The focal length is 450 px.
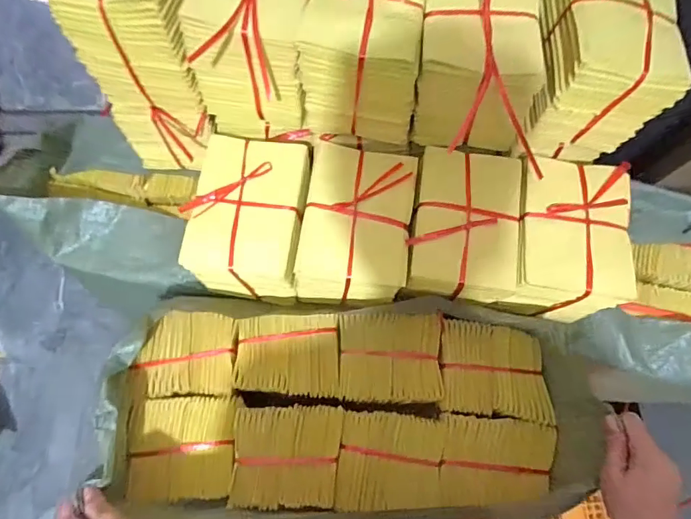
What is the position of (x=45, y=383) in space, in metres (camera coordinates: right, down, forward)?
(-0.888, 0.366, 1.324)

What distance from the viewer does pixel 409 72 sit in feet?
1.464

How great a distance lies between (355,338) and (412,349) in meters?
0.077

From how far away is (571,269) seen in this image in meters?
0.495

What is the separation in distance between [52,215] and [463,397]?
58.2 cm

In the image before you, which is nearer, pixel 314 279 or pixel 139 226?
pixel 314 279

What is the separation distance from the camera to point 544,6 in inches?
20.35

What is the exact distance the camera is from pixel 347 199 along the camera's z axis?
0.507 meters

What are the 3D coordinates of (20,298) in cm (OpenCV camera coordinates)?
(-98.3, 11.9, 135.3)

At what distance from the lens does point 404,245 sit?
502 millimetres

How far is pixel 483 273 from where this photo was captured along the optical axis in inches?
19.40

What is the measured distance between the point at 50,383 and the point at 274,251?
3.973 feet

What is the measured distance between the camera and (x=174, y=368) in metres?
0.585

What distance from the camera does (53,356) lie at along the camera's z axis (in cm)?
133.8

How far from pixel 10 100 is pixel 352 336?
1597 millimetres

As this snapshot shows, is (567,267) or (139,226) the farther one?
(139,226)

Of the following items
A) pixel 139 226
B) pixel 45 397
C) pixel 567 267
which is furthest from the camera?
pixel 45 397

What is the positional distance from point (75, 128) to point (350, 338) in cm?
49.9

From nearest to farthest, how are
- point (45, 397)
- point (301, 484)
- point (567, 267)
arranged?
1. point (567, 267)
2. point (301, 484)
3. point (45, 397)

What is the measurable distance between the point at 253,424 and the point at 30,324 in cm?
113.5

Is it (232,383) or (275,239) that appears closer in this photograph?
(275,239)

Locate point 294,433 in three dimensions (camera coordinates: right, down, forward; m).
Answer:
(-0.066, 0.222, 0.571)

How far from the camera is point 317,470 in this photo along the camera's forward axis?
55.7 centimetres
